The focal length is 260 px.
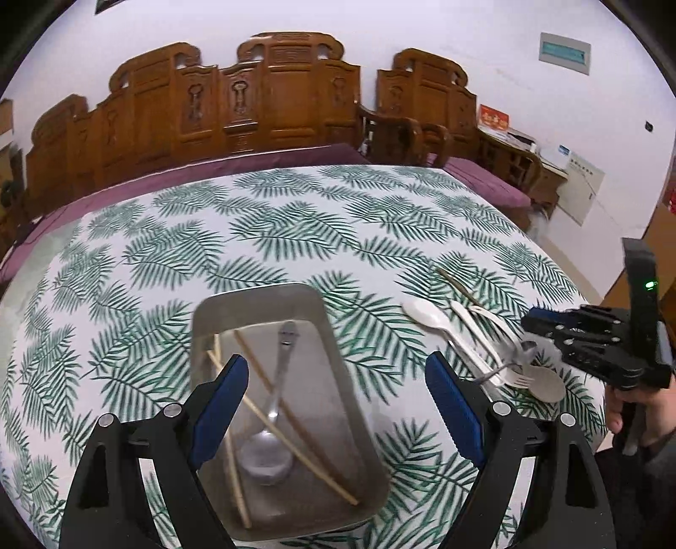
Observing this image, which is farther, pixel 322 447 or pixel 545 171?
pixel 545 171

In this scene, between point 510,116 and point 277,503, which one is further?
point 510,116

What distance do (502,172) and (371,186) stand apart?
1149 millimetres

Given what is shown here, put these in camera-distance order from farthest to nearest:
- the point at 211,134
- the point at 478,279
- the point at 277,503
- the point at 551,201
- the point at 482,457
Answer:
the point at 551,201 > the point at 211,134 > the point at 478,279 > the point at 277,503 > the point at 482,457

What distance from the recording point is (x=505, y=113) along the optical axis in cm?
124.3

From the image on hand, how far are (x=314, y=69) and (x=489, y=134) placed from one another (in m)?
1.09

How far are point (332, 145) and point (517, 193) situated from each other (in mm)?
948

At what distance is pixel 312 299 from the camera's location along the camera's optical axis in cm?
24.8

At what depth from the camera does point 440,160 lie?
80.0 centimetres

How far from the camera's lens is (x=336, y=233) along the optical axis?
407mm

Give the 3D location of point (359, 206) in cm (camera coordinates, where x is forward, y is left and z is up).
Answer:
(47.9, -4.2, 15.4)

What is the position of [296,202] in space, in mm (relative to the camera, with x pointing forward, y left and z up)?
(468, 77, 160)

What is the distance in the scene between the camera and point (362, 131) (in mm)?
1109

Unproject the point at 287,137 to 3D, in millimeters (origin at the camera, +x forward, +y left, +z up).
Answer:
(1079, 242, 717)

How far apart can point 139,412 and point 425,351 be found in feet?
1.01

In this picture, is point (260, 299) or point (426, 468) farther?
point (260, 299)

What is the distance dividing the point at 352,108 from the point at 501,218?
97.9cm

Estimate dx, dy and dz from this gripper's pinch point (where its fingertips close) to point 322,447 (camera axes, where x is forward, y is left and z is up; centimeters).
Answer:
(5.6, 1.2, -9.8)

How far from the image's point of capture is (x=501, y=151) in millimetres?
1130

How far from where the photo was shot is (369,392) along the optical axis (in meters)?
0.23

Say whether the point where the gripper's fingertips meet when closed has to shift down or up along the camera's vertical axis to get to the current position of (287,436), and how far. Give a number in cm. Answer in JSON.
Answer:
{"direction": "down", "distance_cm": 9.0}

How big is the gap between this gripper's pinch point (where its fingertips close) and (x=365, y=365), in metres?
0.13

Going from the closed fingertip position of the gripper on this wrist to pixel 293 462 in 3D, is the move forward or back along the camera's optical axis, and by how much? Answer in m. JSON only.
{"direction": "forward", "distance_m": 0.042}

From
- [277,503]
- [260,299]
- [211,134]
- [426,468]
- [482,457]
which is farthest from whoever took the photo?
[211,134]

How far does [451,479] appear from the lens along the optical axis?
0.541ft

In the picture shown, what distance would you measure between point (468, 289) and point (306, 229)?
0.26m

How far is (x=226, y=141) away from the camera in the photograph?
1.00 metres
